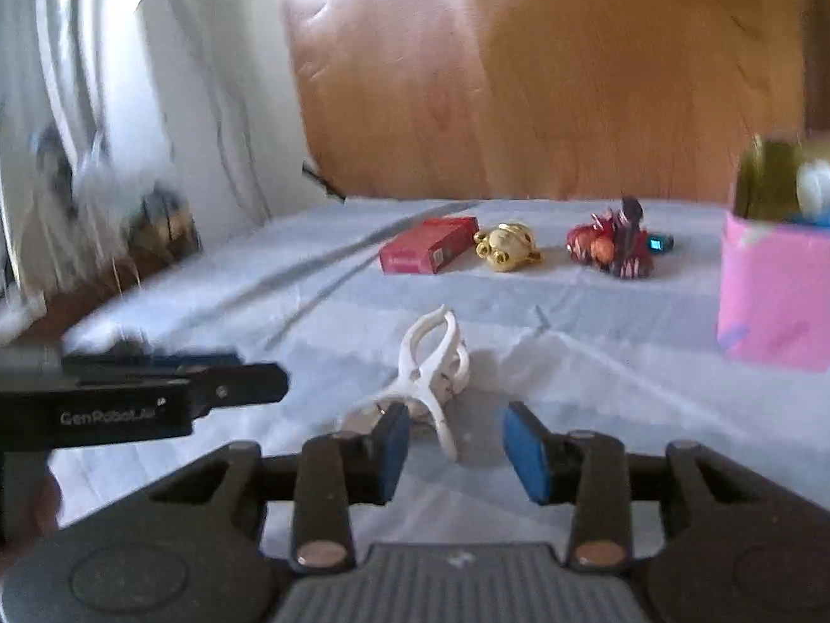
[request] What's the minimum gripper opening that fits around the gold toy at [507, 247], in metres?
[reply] My estimate is 0.048 metres.
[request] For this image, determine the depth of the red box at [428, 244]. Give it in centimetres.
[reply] Somewhere near 39.3 centimetres.
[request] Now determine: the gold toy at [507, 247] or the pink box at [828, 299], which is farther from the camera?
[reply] I think the gold toy.
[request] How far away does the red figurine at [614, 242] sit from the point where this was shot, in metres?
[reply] 0.307 metres from the camera.
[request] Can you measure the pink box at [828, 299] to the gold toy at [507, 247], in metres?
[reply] Estimated: 0.235 metres.
